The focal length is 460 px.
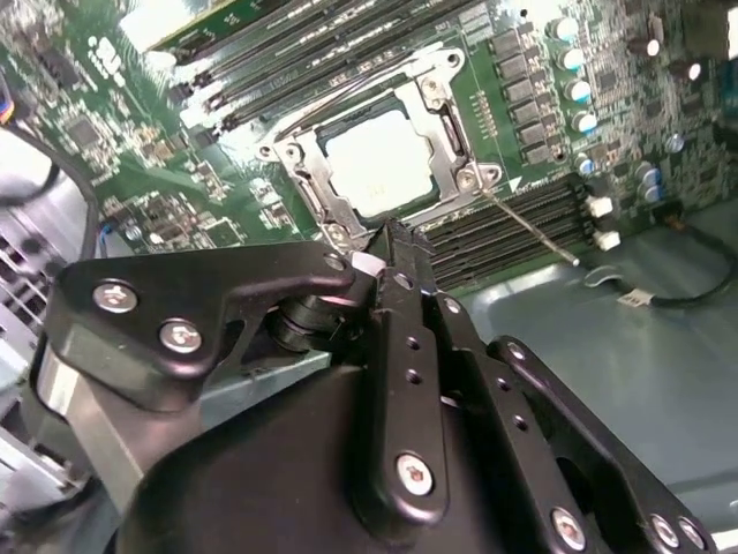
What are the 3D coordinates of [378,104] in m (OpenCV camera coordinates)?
(0.005, -0.075, 0.201)

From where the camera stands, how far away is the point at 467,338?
0.366ft

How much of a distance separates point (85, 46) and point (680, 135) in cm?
26.9

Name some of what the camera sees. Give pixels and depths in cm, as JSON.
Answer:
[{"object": "cpu cover", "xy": [444, 115], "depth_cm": 20.3}, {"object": "thin metal lever", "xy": [550, 244], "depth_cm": 23.9}]

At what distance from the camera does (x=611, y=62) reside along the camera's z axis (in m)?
0.194

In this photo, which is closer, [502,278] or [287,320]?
[287,320]

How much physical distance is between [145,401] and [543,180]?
0.678 ft

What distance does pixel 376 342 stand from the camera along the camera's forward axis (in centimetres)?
9.0

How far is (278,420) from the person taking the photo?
0.224 feet

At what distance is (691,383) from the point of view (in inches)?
6.62

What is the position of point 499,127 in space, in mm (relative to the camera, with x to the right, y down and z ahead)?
(61, -67, 209)

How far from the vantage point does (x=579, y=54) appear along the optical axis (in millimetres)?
185

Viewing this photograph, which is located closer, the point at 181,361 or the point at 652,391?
the point at 181,361

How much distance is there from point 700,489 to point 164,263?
0.163m

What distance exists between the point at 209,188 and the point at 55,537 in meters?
0.202

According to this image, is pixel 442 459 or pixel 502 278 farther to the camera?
pixel 502 278

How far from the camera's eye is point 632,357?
188 millimetres

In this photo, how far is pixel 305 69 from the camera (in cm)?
19.6
